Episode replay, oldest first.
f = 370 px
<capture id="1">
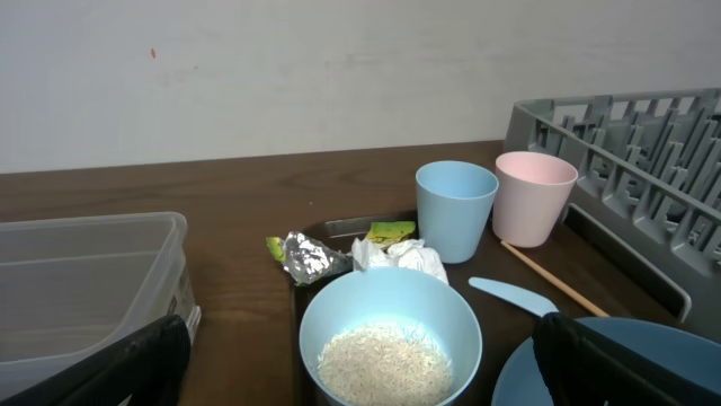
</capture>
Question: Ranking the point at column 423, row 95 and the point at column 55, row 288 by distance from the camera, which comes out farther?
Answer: the point at column 423, row 95

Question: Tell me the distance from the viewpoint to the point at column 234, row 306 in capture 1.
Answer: roughly 32.0 cm

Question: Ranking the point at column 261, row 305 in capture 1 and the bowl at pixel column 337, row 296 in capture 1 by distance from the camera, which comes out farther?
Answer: the point at column 261, row 305 in capture 1

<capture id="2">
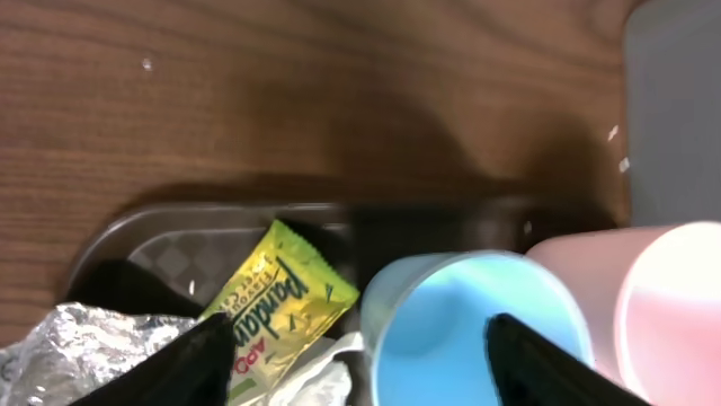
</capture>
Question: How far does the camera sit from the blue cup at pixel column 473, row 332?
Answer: roughly 17.4 cm

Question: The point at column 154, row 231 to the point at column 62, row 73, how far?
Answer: roughly 8.9 cm

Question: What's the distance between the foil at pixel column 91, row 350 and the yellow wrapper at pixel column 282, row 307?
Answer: roughly 7.8 cm

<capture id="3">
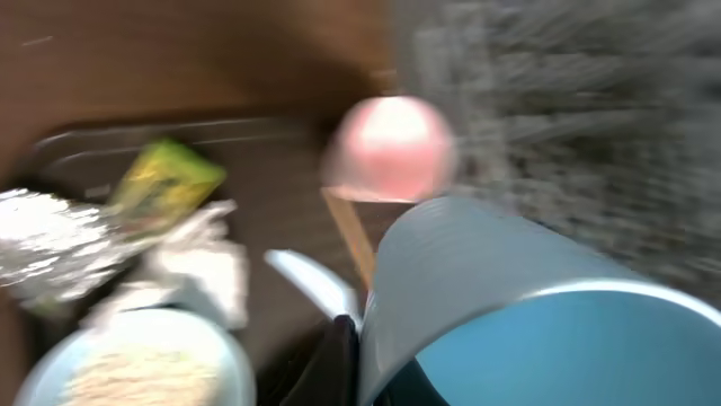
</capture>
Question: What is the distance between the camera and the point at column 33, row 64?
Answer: roughly 25.3 cm

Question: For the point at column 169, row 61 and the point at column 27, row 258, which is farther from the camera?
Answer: the point at column 169, row 61

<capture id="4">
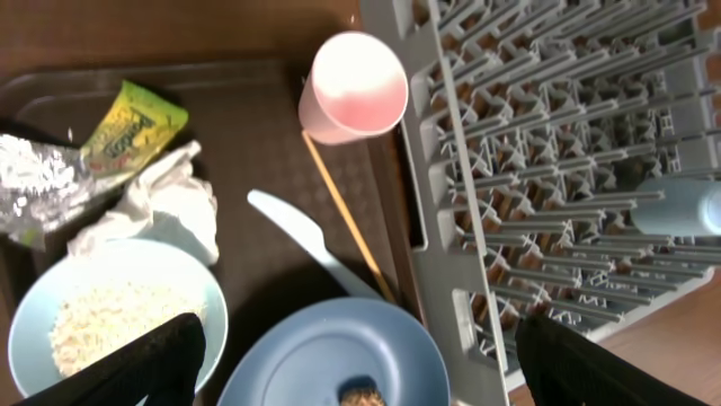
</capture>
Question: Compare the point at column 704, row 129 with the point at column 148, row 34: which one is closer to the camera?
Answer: the point at column 148, row 34

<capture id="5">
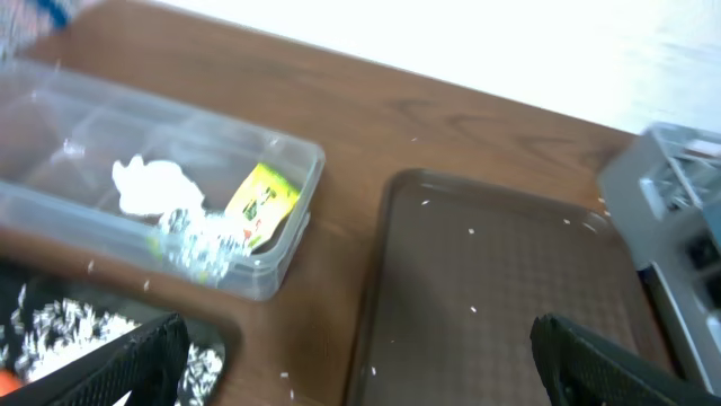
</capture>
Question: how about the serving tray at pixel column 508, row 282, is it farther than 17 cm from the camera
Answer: yes

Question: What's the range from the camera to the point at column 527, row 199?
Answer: roughly 47.0 cm

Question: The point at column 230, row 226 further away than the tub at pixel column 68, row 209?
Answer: yes

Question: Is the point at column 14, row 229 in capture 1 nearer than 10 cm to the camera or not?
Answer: no

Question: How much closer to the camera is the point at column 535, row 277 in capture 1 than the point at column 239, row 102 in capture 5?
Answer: 16.1 cm

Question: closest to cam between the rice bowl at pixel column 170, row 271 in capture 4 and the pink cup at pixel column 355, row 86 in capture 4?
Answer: the rice bowl

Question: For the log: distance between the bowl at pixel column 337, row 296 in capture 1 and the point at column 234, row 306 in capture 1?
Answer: roughly 10.5 cm

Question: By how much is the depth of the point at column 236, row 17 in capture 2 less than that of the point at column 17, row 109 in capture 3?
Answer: 5.5 cm

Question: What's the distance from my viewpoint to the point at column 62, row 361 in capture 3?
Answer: roughly 21.3 cm

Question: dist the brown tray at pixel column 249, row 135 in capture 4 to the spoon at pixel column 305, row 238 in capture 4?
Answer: roughly 10.0 cm

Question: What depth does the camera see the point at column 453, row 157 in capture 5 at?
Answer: roughly 50.2 cm

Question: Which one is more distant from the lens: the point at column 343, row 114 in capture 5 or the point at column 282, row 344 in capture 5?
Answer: the point at column 343, row 114 in capture 5

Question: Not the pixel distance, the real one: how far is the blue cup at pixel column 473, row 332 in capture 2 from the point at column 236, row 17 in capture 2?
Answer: roughly 19.9 cm

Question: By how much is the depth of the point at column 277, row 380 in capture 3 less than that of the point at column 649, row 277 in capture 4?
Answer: 19.0 cm

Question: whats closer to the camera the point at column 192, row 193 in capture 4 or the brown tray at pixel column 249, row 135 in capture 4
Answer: the point at column 192, row 193 in capture 4

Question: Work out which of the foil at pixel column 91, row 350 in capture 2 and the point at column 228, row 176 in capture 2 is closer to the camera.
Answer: the foil at pixel column 91, row 350 in capture 2

